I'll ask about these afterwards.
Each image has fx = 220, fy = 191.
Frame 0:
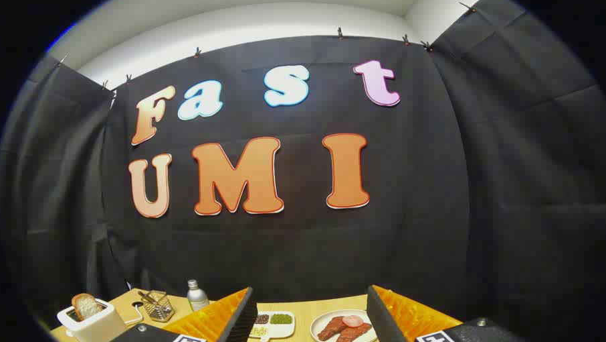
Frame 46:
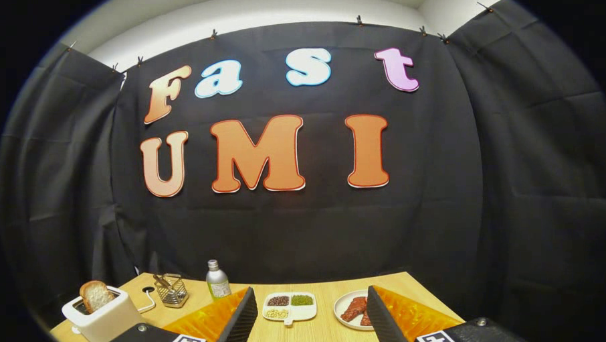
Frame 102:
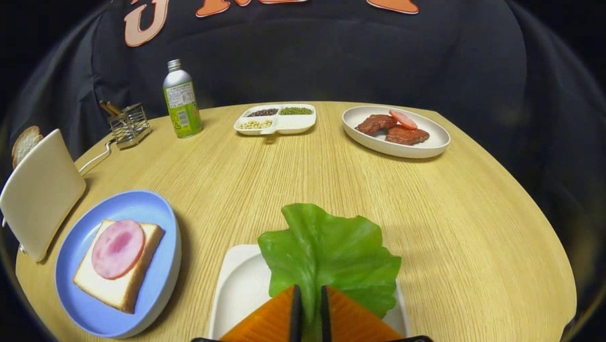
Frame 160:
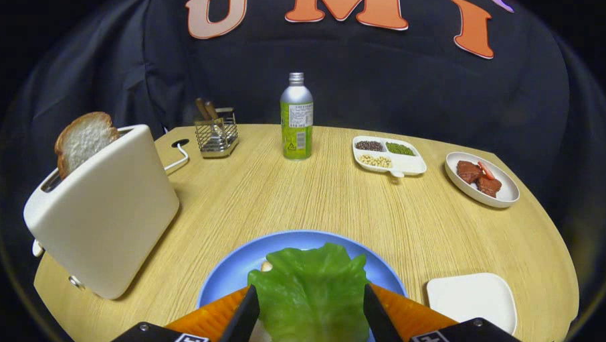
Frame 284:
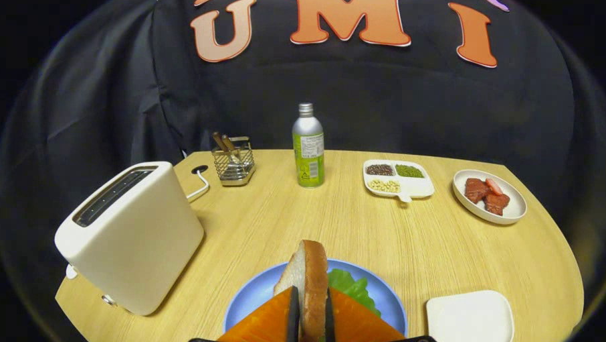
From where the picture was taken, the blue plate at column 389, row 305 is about 19.2 cm away.
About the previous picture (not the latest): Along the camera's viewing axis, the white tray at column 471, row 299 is 15.8 cm out.
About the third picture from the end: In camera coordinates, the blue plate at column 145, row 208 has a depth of 21.0 cm.
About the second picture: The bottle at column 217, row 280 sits 48.9 cm from the camera.
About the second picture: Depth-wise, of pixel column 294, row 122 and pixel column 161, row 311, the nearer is pixel column 161, row 311.
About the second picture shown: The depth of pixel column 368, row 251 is 76.3 cm.
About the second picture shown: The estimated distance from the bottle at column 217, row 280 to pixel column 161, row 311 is 27.1 cm.
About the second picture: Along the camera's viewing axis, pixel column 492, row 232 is 65.7 cm out.
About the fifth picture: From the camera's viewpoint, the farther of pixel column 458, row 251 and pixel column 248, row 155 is pixel column 248, row 155.
